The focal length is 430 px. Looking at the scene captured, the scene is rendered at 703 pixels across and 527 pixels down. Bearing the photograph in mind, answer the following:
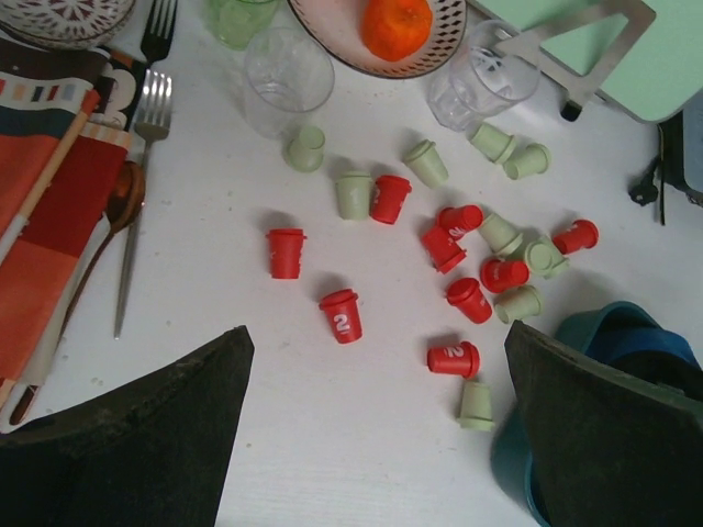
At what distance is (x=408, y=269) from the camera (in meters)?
0.436

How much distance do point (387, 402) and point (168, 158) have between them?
0.298 m

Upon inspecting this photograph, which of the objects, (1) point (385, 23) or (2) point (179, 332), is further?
(1) point (385, 23)

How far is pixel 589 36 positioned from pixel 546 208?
18.6 centimetres

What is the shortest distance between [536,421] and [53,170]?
0.356 m

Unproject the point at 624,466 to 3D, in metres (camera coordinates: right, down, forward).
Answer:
(0.053, 0.039, 0.082)

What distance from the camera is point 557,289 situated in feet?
1.636

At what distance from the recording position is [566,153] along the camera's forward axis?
1.751ft

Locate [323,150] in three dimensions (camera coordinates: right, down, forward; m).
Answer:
(-0.028, -0.112, 0.422)

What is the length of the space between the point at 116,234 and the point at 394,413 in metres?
0.293

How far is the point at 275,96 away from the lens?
410 millimetres

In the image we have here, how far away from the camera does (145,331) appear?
349 mm

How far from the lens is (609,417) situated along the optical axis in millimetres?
87

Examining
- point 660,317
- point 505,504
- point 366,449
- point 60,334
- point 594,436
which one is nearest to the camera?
point 594,436

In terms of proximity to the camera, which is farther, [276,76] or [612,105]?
[612,105]

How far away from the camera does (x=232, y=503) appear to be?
35.3 cm

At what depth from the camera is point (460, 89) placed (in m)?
0.422

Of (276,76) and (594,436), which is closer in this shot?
(594,436)

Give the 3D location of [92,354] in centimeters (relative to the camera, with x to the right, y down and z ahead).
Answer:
(-20.3, 7.0, 33.4)

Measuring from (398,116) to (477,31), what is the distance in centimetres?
12.8

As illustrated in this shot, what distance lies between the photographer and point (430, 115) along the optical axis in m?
0.472

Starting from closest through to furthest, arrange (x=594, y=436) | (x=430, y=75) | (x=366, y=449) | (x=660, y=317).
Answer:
(x=594, y=436), (x=366, y=449), (x=430, y=75), (x=660, y=317)

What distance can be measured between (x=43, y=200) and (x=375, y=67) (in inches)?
12.58
